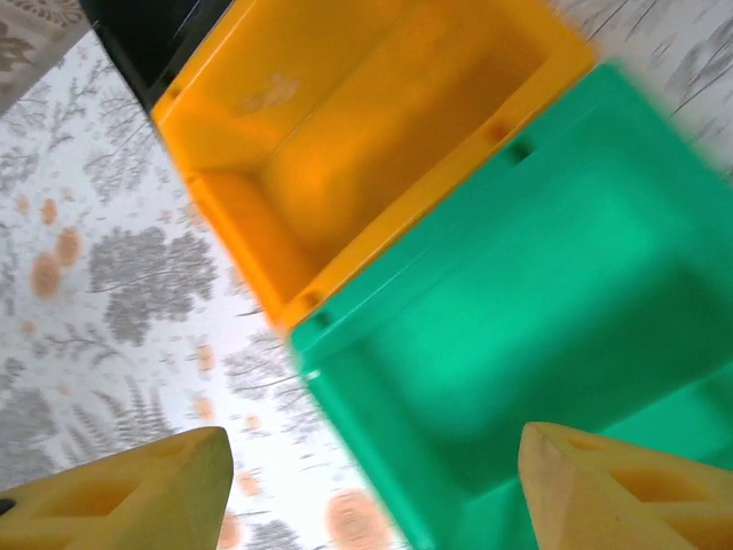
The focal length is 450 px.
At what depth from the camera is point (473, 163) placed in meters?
0.145

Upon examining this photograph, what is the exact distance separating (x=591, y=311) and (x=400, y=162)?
0.384 ft

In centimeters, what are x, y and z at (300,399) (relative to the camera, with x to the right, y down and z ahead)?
(-4.2, 7.5, 26.9)

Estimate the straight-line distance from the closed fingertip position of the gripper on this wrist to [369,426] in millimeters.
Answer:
120

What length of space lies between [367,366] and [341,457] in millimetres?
62

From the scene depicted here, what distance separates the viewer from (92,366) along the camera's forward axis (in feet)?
1.160

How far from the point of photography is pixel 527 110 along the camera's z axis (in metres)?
0.137

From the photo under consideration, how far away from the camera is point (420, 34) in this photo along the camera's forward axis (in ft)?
0.745

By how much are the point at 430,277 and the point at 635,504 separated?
16.9 cm

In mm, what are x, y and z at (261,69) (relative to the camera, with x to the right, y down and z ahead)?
(-51, -96, 209)

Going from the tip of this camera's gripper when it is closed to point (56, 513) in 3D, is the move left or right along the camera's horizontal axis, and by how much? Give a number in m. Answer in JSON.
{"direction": "left", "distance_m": 0.045}

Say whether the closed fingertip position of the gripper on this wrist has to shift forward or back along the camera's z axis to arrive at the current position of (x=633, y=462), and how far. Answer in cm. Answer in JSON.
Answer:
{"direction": "back", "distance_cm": 2.2}

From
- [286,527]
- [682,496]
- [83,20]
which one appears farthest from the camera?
[83,20]

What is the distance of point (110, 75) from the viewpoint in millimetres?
333

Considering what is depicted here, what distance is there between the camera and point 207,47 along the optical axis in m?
0.190

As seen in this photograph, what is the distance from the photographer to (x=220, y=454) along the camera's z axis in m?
0.087

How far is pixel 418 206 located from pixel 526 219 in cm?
7.8

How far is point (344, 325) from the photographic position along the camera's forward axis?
0.178 meters

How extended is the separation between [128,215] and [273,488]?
0.718 feet

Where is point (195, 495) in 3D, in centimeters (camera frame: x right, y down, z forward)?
(-3.0, 3.8, 7.6)

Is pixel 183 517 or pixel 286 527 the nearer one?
pixel 183 517

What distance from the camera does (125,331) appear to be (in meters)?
0.335

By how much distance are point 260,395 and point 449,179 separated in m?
0.196

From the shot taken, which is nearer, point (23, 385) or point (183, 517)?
point (183, 517)

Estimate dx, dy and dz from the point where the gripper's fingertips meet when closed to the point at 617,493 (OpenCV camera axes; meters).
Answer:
(0.034, -0.005, -0.030)

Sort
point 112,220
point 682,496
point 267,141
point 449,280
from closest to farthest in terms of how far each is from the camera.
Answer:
point 682,496 < point 449,280 < point 267,141 < point 112,220

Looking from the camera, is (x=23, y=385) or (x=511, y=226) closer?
(x=511, y=226)
